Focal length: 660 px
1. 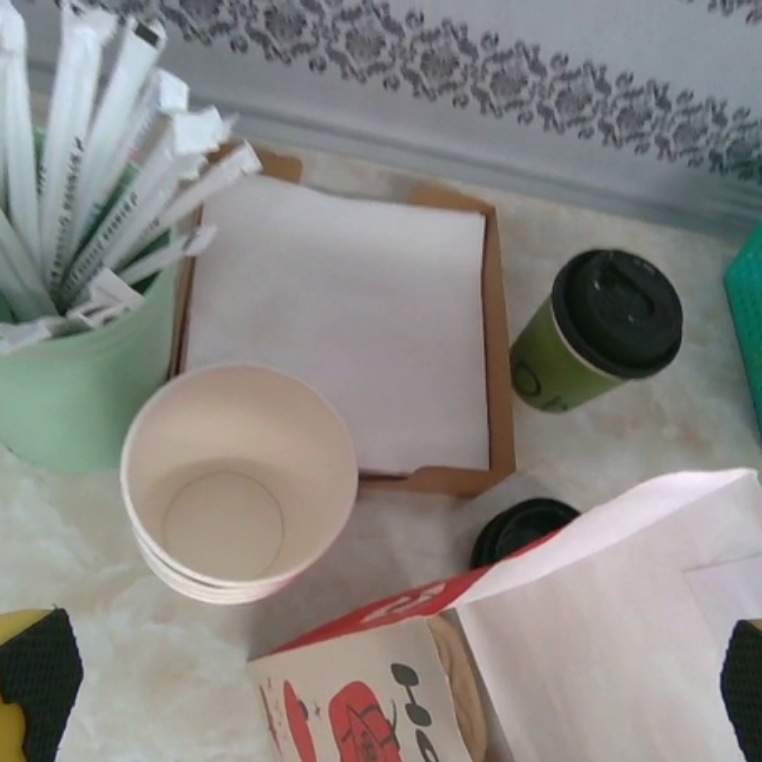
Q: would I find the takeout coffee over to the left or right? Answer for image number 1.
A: Right.
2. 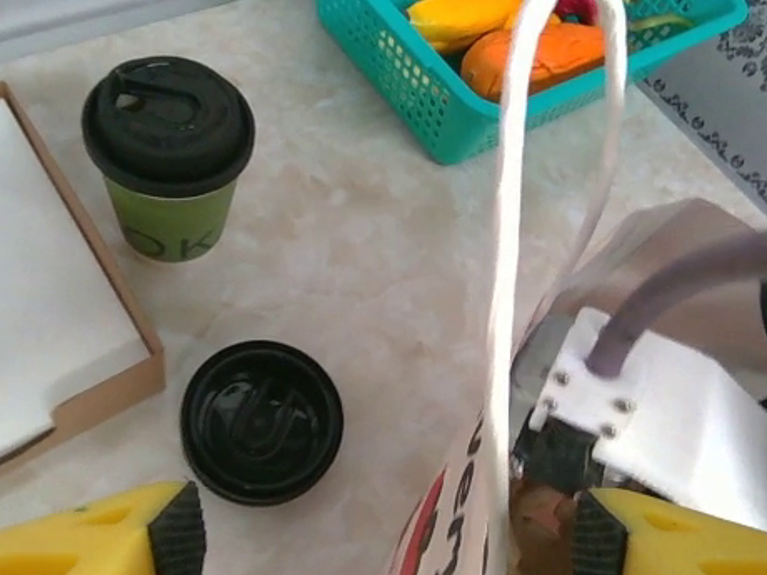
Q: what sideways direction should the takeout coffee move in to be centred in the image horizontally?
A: Right.
